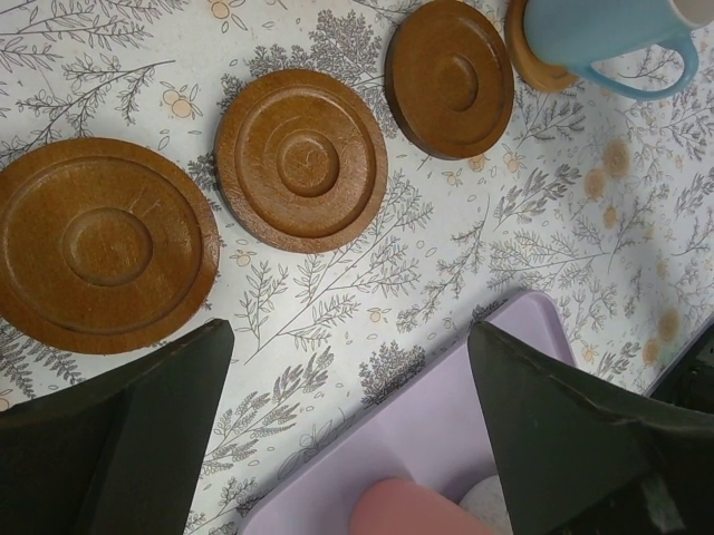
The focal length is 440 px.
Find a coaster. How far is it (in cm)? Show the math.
Pixel: (109, 234)
Endpoints: (109, 139), (109, 352)
Apparent size = 352 − 139 = 213 px
Physical size ≈ 10.7 cm
Depth = focal length × physical size / apparent size = 440 × 10.7 / 213 = 22.1 cm
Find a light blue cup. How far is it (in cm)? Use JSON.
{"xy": [571, 33], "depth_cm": 30.4}
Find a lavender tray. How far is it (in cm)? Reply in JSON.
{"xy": [425, 437], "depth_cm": 32.8}
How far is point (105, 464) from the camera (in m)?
0.076
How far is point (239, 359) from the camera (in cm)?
26.2
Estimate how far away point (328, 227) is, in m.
0.272
